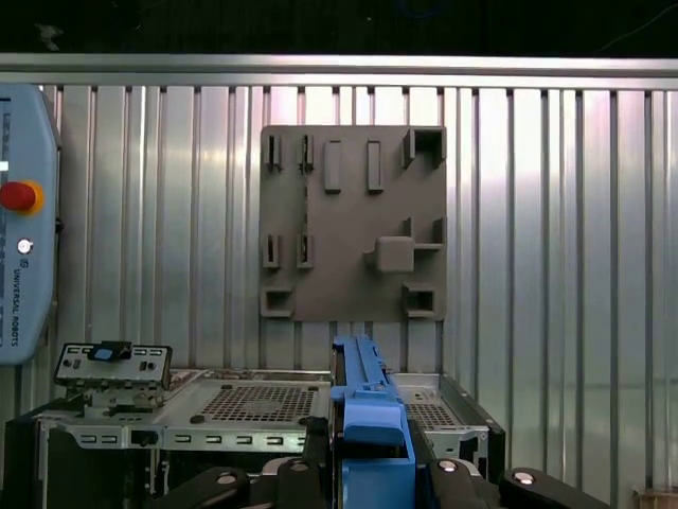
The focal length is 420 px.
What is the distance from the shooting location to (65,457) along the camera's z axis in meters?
0.329

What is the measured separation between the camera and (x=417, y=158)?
1.520 ft

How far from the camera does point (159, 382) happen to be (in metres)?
0.336

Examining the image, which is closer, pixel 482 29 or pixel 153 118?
pixel 153 118

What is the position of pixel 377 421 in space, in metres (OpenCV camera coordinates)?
(0.010, 0.044, 0.114)

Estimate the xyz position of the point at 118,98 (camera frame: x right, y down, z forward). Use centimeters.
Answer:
(-25.2, -18.4, 47.2)

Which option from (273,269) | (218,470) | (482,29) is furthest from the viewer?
(482,29)

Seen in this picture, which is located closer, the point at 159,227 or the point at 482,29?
the point at 159,227

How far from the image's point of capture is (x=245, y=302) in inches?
18.47

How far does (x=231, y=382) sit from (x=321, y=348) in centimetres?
10.5

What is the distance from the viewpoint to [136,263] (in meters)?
0.470

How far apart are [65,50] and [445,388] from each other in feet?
4.921

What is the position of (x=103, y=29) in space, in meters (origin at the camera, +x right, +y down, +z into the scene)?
(-0.731, -0.713, 1.281)

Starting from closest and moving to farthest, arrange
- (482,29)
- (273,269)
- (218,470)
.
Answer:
(218,470) → (273,269) → (482,29)

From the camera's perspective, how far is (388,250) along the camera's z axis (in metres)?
0.327

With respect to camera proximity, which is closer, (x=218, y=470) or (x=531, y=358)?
(x=218, y=470)

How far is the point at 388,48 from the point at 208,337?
3.739 ft

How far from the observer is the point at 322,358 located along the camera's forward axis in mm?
466

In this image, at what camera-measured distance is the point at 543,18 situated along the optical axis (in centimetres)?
128.6

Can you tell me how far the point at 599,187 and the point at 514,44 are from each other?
3.372 feet

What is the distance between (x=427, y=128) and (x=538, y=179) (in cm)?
15.1

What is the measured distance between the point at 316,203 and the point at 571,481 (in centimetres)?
42.9

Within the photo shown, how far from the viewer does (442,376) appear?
17.67 inches
